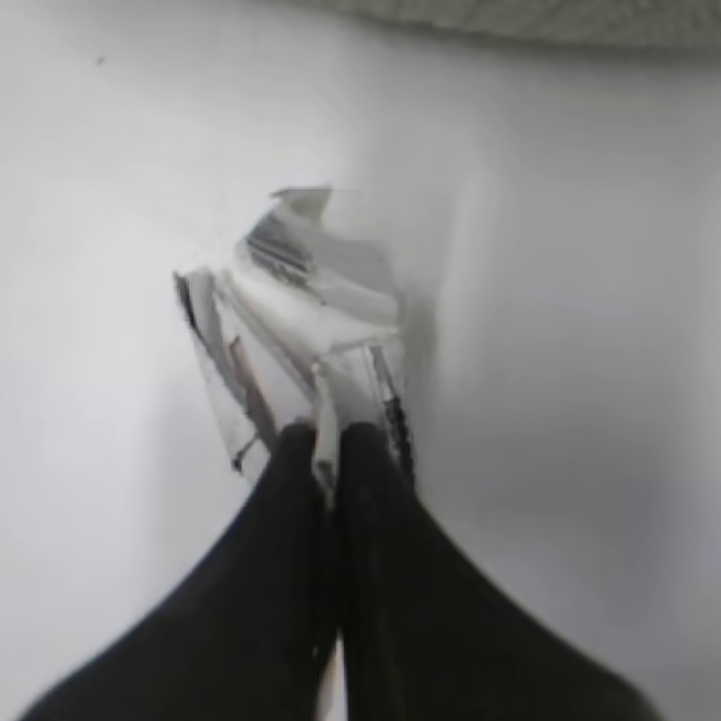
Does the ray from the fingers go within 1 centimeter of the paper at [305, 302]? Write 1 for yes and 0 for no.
0
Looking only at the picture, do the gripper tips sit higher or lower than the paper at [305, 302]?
Lower.
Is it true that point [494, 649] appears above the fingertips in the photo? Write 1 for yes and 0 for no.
0.
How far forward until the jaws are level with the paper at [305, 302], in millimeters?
Approx. 24 millimeters.
